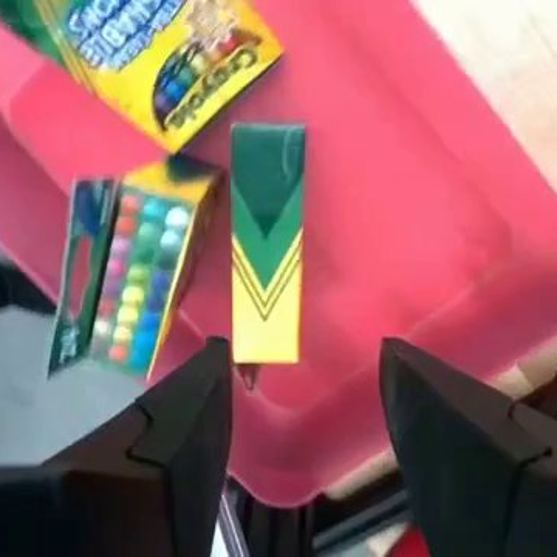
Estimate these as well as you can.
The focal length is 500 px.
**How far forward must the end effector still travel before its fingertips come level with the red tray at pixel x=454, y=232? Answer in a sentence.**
It's 15.3 cm.

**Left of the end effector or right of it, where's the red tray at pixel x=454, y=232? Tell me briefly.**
Easy: right.

